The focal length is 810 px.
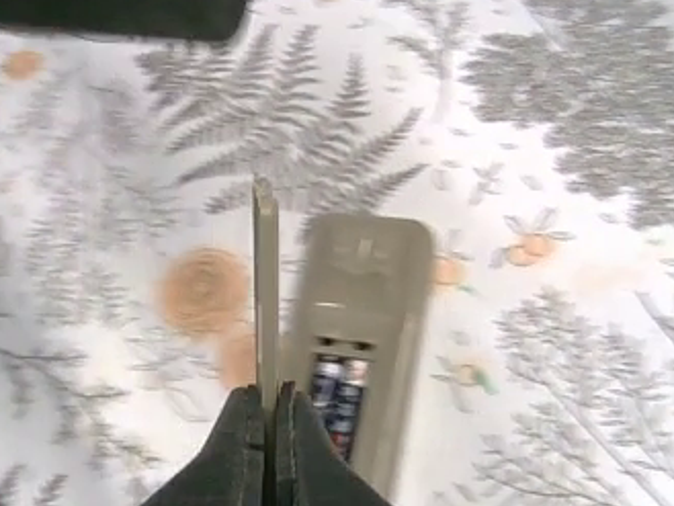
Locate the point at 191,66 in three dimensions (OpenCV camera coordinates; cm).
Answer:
(-7.0, -8.9, 38.7)

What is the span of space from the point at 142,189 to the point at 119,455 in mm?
121

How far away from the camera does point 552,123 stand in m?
0.336

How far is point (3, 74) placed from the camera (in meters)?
0.409

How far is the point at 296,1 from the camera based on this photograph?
0.393m

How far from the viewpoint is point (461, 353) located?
29.9 cm

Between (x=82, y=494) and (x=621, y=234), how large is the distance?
22.7 cm

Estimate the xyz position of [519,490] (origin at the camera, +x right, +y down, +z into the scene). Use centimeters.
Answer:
(6.2, 8.1, 27.3)

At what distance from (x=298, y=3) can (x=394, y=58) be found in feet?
0.199

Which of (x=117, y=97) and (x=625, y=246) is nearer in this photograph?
(x=625, y=246)

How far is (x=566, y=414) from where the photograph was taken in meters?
0.282

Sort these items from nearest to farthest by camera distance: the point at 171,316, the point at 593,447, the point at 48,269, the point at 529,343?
1. the point at 593,447
2. the point at 529,343
3. the point at 171,316
4. the point at 48,269

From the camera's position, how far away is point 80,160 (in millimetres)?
374

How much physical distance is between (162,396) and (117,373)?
0.023 metres

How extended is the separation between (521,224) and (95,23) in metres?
0.211

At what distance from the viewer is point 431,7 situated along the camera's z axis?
37.5cm

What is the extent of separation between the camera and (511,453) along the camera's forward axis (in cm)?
27.9

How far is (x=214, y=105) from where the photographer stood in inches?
14.69

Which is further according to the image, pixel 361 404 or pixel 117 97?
pixel 117 97

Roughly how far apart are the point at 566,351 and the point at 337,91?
153 millimetres

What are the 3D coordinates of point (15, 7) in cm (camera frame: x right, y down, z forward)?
(-6.1, -4.6, 15.1)

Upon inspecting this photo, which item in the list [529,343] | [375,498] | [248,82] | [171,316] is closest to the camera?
[375,498]

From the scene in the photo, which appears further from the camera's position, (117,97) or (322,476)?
(117,97)
